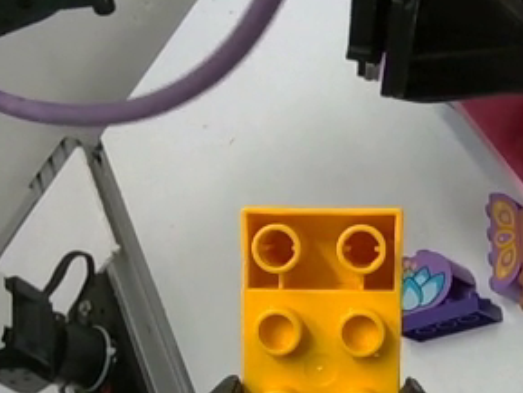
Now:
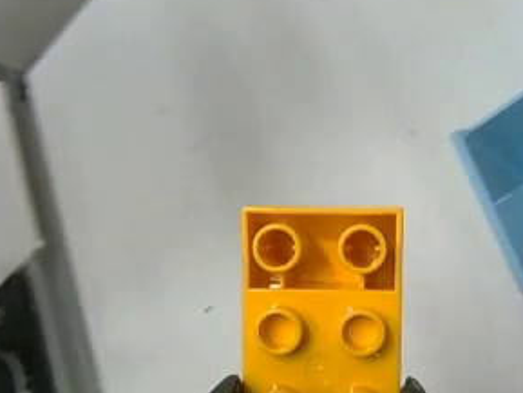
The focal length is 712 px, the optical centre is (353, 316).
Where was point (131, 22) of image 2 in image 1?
[177, 78]
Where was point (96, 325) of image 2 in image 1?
[165, 290]
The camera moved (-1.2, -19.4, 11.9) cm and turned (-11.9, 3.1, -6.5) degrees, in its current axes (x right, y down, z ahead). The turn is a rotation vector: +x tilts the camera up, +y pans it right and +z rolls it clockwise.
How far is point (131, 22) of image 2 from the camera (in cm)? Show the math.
Match in image 1: (177, 78)
Lens distortion: small
Corrected for the turn = (177, 78) rotated by (11.9, -3.1, 6.5) degrees = (156, -130)
Disparity in y = -130 - 22 = -152 px
Pixels from centre = -130 - 316 = -446 px
Depth = (focal length · move down - pixels from centre · move ahead) / disparity = (712 · (-19.4) - (-446) · 11.9) / (-152) = (-13812.8 - (-5307.4)) / (-152) = -8505.4 / (-152) = 56.0 cm
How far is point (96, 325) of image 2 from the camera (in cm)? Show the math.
Match in image 1: (165, 290)
Lens distortion: small
Corrected for the turn = (165, 290) rotated by (11.9, -3.1, 6.5) degrees = (129, 112)
Disparity in y = 112 - 325 = -213 px
Pixels from centre = 112 - 316 = -204 px
Depth = (focal length · move down - pixels from centre · move ahead) / disparity = (712 · (-19.4) - (-204) · 11.9) / (-213) = (-13812.8 - (-2427.6)) / (-213) = -11385.2 / (-213) = 53.5 cm
